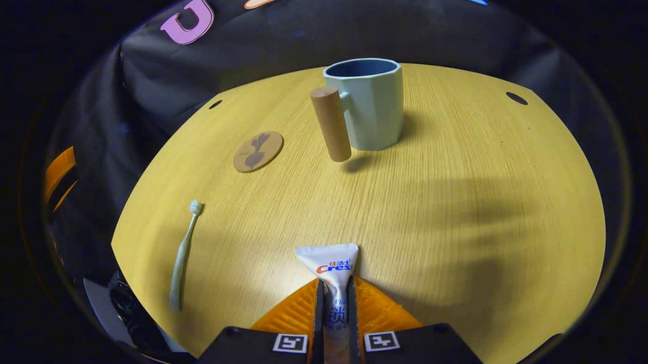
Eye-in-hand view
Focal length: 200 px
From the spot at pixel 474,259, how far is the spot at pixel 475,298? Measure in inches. ~1.5 in.
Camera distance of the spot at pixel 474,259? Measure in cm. ~11.4 cm.
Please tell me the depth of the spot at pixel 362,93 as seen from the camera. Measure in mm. ~154 mm.
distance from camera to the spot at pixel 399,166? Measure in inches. ~7.6 in.
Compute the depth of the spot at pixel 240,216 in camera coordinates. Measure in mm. ~208 mm.
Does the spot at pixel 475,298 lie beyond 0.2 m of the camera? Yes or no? No.
